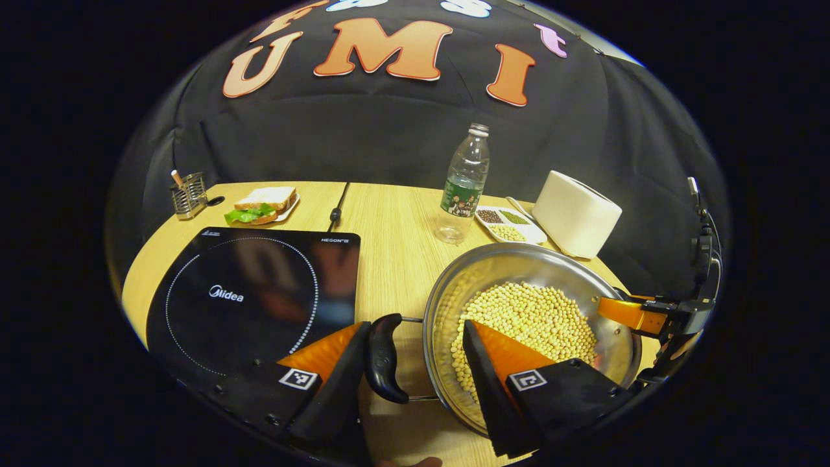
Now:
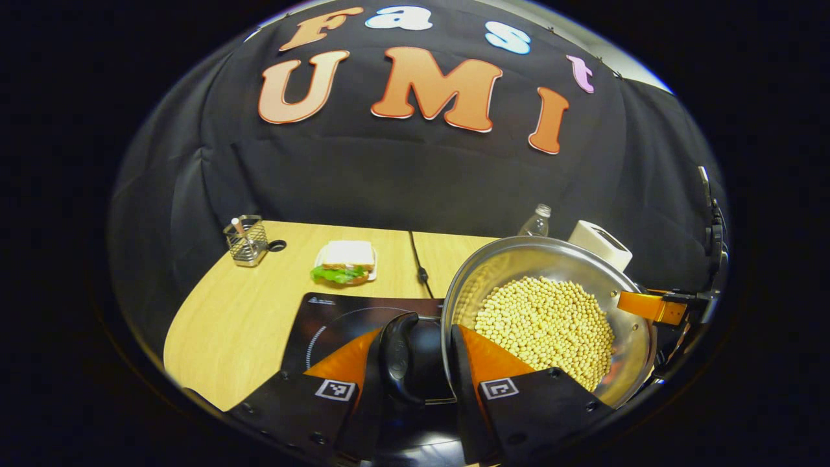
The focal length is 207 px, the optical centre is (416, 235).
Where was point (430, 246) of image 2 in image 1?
[365, 194]
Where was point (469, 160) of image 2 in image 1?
[415, 108]
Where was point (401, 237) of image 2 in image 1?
[336, 187]
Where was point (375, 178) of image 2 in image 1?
[317, 132]
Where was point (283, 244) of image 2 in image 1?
[222, 199]
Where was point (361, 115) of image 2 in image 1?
[306, 77]
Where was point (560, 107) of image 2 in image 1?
[524, 63]
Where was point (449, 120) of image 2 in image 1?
[392, 72]
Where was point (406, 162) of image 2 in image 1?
[347, 114]
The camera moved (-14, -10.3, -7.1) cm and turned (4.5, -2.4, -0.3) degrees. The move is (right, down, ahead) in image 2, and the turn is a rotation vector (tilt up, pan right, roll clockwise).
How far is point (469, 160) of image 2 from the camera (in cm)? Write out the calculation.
Match in image 1: (415, 108)
Lens distortion: too large to triangulate
Depth by eye ≈ 57.5 cm
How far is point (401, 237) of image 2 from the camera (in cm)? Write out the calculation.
Match in image 1: (336, 187)
Lens distortion: too large to triangulate
Depth by eye ≈ 55.8 cm
